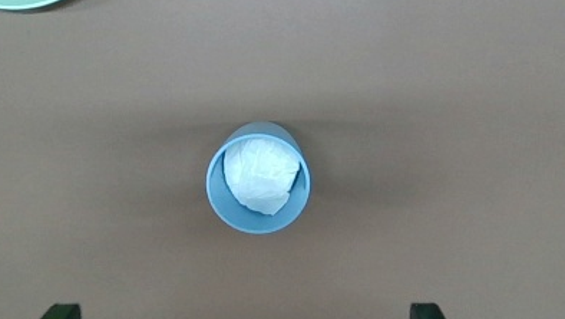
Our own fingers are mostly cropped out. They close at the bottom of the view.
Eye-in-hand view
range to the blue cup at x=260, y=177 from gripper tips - 0.303 metres
